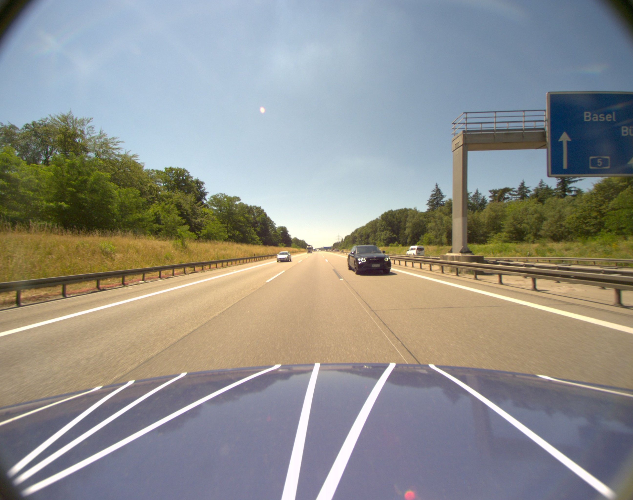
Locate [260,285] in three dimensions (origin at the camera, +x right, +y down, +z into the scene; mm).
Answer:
(-2796, 1618, 10828)

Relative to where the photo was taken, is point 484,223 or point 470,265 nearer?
point 470,265

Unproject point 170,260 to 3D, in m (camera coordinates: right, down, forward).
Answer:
(-12.15, 0.66, 18.39)

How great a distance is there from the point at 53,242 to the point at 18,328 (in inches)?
392

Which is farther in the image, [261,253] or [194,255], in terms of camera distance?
[261,253]

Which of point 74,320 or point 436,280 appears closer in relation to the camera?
point 74,320

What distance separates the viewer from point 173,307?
6.98m

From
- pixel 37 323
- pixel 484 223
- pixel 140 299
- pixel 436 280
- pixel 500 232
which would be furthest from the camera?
pixel 484 223

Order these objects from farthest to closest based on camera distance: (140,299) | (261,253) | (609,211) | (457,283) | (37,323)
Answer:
(261,253) → (609,211) → (457,283) → (140,299) → (37,323)

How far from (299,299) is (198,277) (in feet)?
36.1

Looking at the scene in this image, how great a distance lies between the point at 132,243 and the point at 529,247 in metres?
45.7

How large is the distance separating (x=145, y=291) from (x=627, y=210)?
152ft

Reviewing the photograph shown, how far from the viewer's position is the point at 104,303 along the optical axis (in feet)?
25.9

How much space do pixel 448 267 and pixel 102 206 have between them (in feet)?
94.9

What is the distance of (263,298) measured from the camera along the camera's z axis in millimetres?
7871

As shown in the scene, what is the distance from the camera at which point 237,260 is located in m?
27.5

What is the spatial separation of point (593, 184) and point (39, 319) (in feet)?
180

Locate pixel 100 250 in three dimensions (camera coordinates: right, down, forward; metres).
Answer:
(-13.34, -0.10, 13.68)

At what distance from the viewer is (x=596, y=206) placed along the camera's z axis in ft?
104

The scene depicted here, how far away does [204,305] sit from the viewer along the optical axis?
721 centimetres

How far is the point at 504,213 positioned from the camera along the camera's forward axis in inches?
2549

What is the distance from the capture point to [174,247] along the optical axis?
21558 mm

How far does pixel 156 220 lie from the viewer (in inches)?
1405
